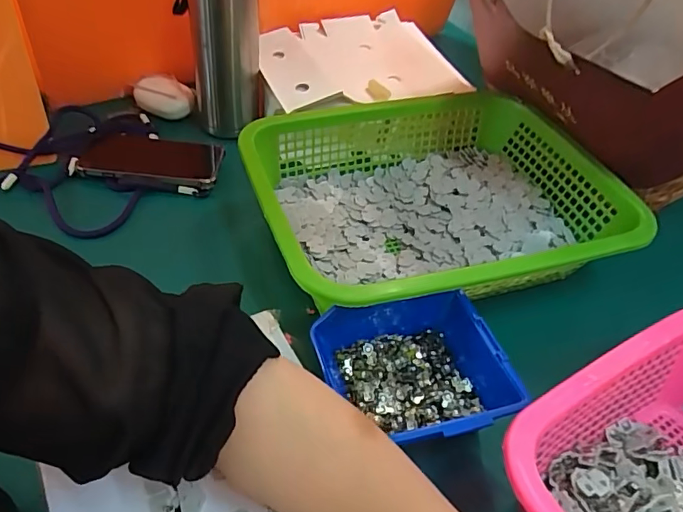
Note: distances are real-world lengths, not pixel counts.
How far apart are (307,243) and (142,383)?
28.4 cm

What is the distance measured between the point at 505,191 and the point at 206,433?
1.470 ft

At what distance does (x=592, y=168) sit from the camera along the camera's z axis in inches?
21.42

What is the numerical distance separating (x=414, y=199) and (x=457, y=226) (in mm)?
63

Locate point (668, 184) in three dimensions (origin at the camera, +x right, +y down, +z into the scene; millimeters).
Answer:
(336, -72, 568)

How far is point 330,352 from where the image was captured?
426 millimetres

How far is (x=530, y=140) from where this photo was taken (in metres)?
0.609

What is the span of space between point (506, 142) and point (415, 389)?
353 mm

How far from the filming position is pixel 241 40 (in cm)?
58.9

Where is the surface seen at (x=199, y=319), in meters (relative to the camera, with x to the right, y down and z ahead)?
(-0.075, 0.033, 0.252)

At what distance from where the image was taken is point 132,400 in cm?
21.6

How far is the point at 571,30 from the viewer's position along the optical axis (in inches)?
24.08

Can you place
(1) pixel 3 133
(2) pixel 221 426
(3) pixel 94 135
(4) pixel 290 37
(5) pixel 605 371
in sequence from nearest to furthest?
(2) pixel 221 426 < (5) pixel 605 371 < (1) pixel 3 133 < (3) pixel 94 135 < (4) pixel 290 37

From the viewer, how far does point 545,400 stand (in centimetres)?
33.9

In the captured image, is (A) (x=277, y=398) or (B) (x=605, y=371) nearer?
(A) (x=277, y=398)

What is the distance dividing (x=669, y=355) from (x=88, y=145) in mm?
635

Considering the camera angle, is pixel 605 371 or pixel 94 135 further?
pixel 94 135

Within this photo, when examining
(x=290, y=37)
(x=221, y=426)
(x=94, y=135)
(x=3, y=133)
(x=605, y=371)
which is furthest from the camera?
(x=290, y=37)

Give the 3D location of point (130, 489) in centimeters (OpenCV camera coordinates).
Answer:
(-14.5, 16.0, 31.9)

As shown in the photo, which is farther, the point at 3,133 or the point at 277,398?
the point at 3,133

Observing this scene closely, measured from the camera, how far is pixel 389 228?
56.3 centimetres

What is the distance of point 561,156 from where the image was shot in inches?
22.67

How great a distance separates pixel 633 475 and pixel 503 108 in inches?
16.07
